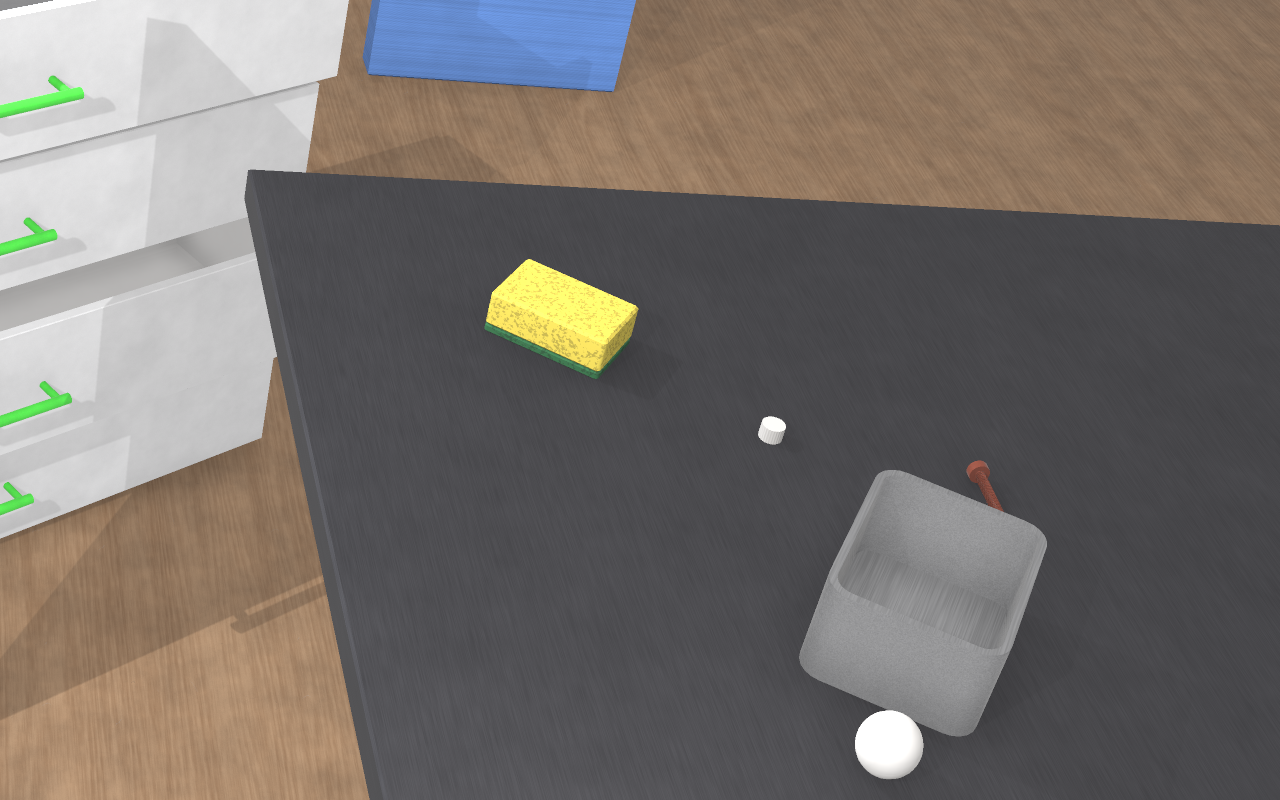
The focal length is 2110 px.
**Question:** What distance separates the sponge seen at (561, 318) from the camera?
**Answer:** Depth: 1.49 m.

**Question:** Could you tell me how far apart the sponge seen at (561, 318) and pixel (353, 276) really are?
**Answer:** 0.16 m

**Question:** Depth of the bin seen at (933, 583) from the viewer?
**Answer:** The bin seen at (933, 583) sits about 1.39 m away.

